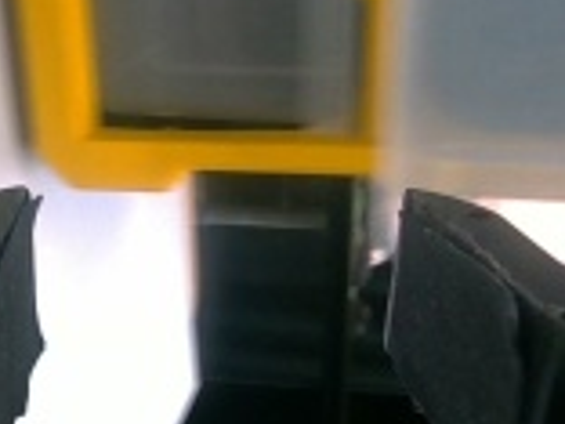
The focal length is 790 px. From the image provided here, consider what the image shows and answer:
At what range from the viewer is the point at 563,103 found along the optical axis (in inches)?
8.77

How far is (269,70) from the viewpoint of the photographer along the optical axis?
0.229 meters

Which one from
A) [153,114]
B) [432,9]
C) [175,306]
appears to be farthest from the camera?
[175,306]

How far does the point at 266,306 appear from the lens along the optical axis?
5.403 ft

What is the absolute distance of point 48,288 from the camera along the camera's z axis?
276mm

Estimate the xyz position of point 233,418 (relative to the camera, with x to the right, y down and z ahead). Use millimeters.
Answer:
(-83, 342, 1300)

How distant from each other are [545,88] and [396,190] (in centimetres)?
4.6

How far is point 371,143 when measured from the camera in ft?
0.746

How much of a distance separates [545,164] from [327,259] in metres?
1.093

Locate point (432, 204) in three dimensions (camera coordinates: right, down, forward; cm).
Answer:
(1.8, -0.1, 10.4)

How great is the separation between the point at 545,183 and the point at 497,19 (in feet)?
0.151

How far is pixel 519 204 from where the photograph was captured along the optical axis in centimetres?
23.1

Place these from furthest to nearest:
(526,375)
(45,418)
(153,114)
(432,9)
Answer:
(45,418)
(153,114)
(432,9)
(526,375)

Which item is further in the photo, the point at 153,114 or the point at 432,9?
the point at 153,114

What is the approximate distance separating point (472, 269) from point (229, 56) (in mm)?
152

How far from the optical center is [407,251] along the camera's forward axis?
0.107 metres

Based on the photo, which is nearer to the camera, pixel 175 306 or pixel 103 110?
pixel 103 110

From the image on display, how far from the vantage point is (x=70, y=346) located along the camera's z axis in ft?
0.982

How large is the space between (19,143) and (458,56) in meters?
0.134

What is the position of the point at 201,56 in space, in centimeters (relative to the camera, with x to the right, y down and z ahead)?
(-2.4, -4.6, 23.1)

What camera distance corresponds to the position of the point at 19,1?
222 mm

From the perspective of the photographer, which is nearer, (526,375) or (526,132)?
(526,375)
